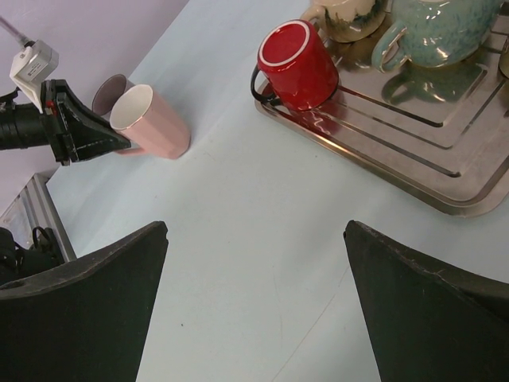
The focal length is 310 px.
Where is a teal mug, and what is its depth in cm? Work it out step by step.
Position in the image: (435, 33)
Edges: (382, 36), (487, 36)
Span in the image = 487 - 382 = 105 px
Physical span ≈ 10.7 cm
Distance from the camera = focal length * physical span / span in the image = 310 * 10.7 / 105 = 31.6 cm
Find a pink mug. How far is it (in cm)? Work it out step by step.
Position in the image: (147, 107)
Edges: (110, 117), (184, 124)
Span in the image = sqrt((184 - 110)^2 + (124 - 117)^2) = 74 px
Physical span ≈ 11.4 cm
Distance from the camera = focal length * physical span / span in the image = 310 * 11.4 / 74 = 47.8 cm
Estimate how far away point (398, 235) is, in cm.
32.5
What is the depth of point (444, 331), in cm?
7.1
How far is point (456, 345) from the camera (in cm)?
6.7
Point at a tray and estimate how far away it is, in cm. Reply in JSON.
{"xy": [428, 129], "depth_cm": 35.0}
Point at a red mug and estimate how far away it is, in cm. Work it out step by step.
Position in the image: (296, 63)
Edges: (288, 107), (308, 22)
Span in the image = sqrt((308 - 288)^2 + (107 - 22)^2) = 87 px
Physical span ≈ 11.0 cm
Distance from the camera = focal length * physical span / span in the image = 310 * 11.0 / 87 = 39.2 cm
